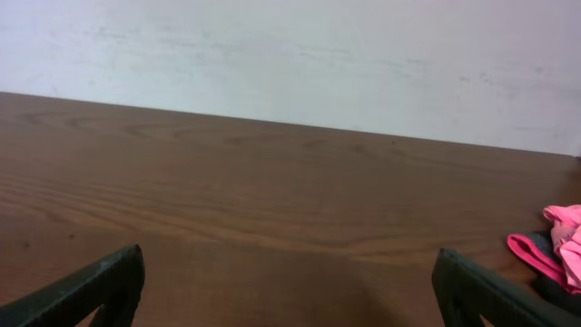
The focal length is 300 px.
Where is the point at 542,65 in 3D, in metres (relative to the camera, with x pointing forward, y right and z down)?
(0.514, 0.449, -0.170)

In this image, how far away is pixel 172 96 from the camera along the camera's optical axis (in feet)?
1.984

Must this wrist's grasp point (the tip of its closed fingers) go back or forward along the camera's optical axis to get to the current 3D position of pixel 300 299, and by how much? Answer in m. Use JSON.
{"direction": "forward", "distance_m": 0.178}

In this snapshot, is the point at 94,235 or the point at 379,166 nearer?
the point at 94,235

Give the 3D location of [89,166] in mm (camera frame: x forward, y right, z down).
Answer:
(424, -288, 6)

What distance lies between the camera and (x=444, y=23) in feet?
1.622

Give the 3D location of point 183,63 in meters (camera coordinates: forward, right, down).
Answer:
(0.568, -0.201, -0.191)

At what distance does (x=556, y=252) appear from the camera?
314 mm

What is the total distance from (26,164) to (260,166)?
0.333 metres

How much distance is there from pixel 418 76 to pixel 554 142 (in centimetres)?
31.5

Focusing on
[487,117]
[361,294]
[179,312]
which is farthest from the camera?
[487,117]

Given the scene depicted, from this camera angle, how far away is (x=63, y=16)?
0.545 metres

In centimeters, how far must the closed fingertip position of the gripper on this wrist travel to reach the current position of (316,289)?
21.0

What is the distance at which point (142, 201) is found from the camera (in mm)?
370

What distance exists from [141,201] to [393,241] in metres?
0.314

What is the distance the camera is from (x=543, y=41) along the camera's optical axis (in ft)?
1.625

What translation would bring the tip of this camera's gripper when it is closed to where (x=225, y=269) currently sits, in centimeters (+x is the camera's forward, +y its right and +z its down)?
(20.0, -6.2, 7.2)

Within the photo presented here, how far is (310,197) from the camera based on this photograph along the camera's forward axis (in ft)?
1.336

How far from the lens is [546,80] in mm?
526

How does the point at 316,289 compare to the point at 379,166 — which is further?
the point at 379,166

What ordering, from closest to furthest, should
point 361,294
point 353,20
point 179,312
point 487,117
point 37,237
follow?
point 179,312, point 361,294, point 37,237, point 353,20, point 487,117

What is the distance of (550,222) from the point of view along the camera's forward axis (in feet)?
1.318

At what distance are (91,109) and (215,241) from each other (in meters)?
0.463

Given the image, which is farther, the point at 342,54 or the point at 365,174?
the point at 342,54

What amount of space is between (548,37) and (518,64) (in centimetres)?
5.4

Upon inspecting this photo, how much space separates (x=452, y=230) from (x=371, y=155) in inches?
7.60

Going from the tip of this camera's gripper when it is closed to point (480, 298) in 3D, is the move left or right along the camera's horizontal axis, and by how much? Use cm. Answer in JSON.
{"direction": "right", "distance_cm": 4.9}
